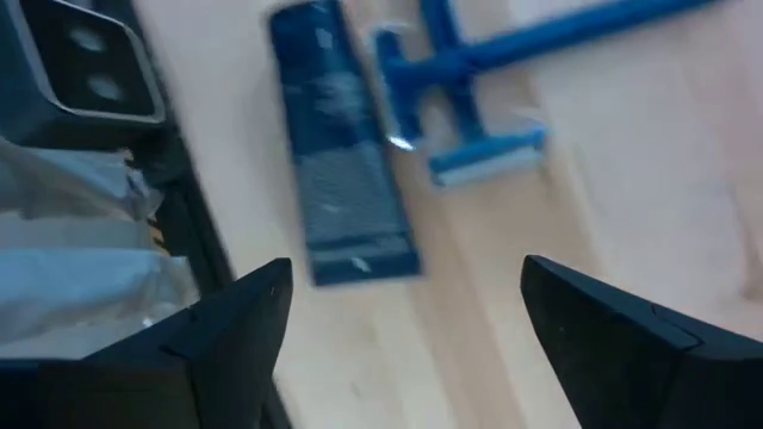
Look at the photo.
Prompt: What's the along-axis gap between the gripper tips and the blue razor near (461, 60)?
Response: Roughly 3.9 cm ahead of the tips.

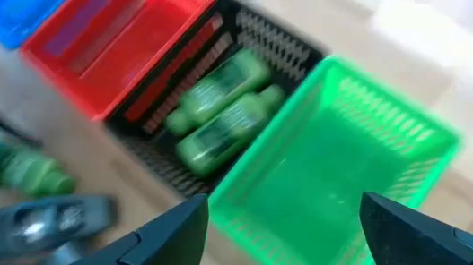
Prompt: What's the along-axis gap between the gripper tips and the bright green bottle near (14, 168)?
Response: Roughly 14.4 cm ahead of the tips.

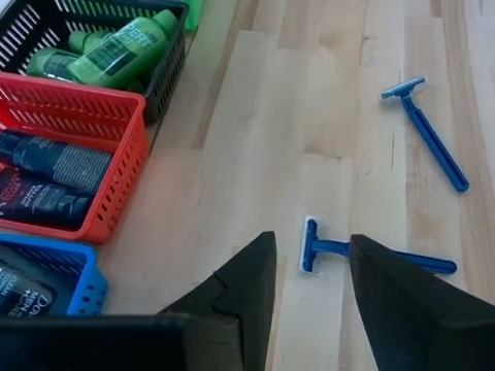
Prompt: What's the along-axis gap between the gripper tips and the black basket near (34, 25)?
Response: Roughly 24.2 cm ahead of the tips.

